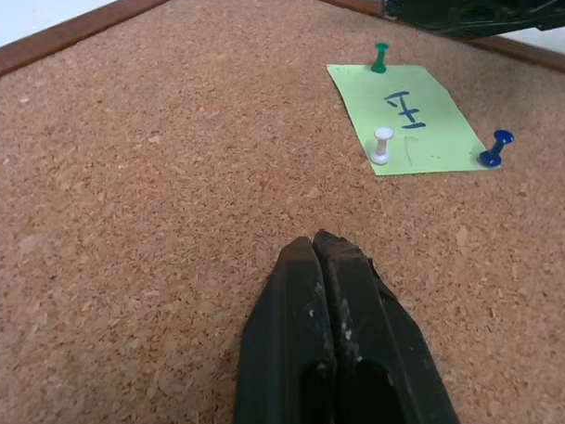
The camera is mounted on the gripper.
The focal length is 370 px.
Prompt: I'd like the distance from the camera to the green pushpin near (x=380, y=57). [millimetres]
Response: About 177 millimetres.

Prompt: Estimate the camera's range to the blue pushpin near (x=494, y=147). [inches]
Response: About 5.3 inches.

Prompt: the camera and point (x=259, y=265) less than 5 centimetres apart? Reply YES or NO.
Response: NO.

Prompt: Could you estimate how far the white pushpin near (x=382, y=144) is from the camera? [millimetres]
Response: About 131 millimetres.

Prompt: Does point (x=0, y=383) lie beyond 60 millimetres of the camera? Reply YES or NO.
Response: YES.

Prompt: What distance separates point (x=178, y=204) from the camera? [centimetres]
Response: About 11.6 centimetres.

